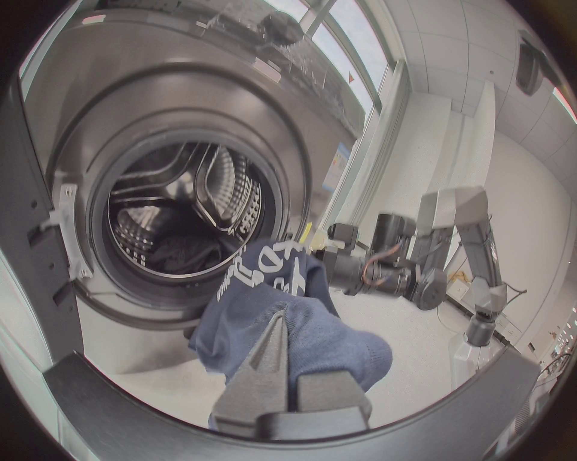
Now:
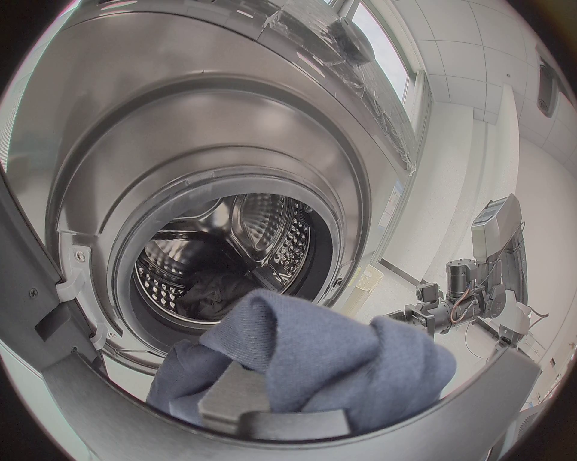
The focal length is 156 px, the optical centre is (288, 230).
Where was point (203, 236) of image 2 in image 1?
[171, 203]
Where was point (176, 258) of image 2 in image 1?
[147, 228]
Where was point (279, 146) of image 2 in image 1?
[218, 109]
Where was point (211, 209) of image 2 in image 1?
[177, 177]
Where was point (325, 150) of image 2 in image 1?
[257, 112]
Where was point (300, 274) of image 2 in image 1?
[254, 232]
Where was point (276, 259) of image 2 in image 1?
[241, 227]
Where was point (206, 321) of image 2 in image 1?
[170, 274]
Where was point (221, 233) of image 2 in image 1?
[187, 202]
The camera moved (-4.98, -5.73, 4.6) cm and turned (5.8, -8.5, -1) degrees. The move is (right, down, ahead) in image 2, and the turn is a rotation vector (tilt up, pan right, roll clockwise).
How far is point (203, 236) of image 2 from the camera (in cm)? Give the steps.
Same point in image 1: (171, 203)
Lens distortion: too large to triangulate
Estimated depth ~ 40.2 cm
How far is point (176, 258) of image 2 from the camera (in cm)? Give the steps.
Same point in image 1: (147, 228)
Lens distortion: too large to triangulate
Estimated depth ~ 39.9 cm
